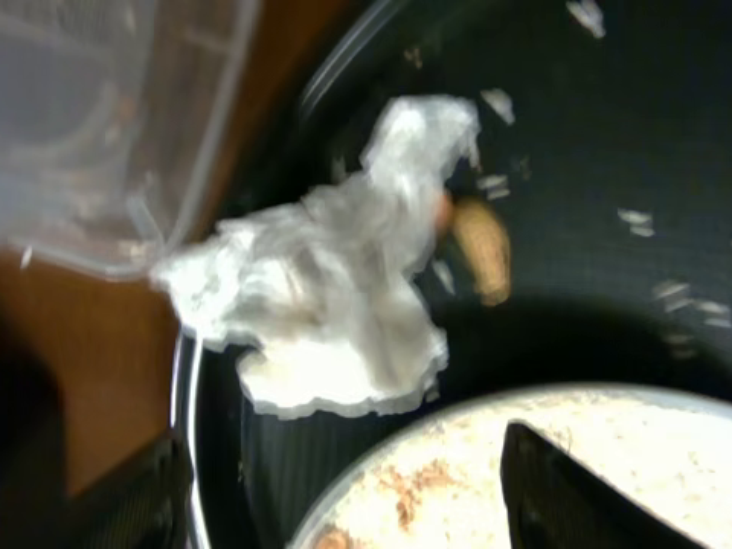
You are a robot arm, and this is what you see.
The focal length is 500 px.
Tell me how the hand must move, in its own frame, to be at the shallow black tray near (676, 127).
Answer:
84 mm to the right / 51 mm up / 58 mm forward
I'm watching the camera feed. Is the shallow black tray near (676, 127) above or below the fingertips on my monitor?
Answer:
above
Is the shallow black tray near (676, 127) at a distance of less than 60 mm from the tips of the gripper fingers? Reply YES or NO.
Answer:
NO
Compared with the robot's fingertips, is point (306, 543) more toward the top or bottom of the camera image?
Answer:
bottom
